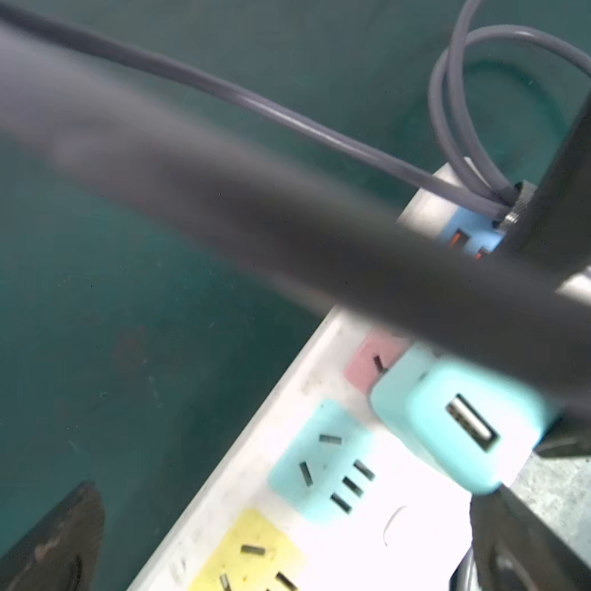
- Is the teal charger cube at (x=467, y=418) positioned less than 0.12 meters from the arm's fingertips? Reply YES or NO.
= YES
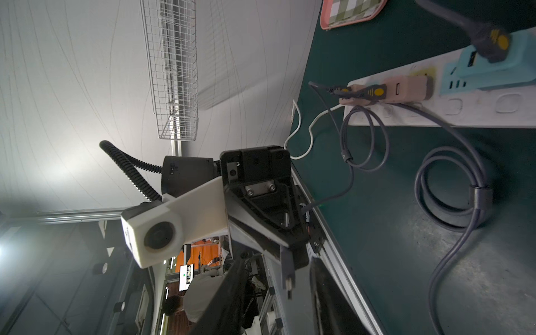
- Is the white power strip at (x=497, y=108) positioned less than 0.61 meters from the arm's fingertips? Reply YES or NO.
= YES
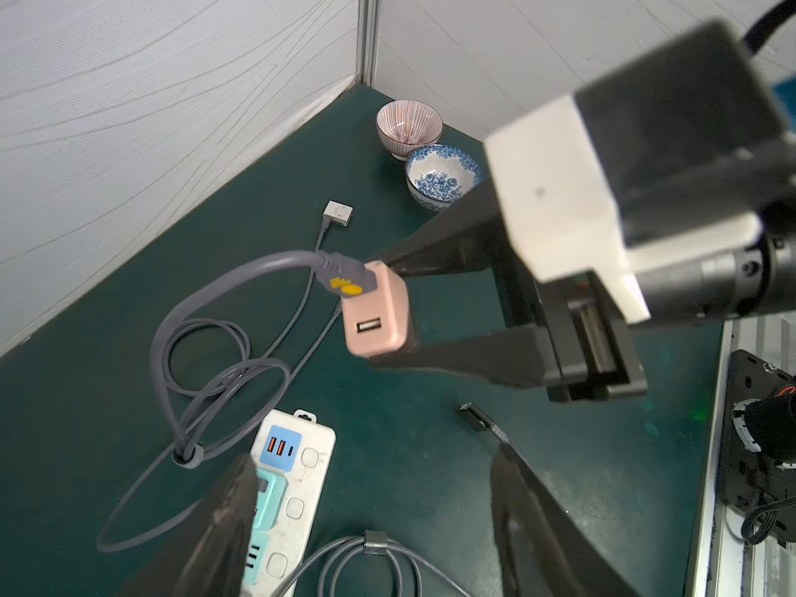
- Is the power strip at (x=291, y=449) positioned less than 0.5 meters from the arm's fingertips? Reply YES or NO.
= YES
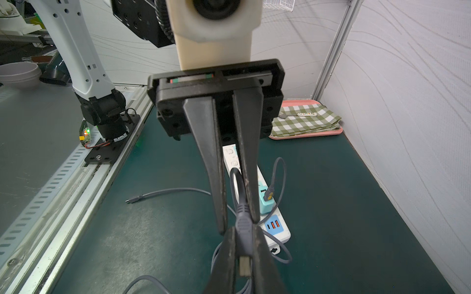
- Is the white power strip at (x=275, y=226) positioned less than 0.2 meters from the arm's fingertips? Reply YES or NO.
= NO
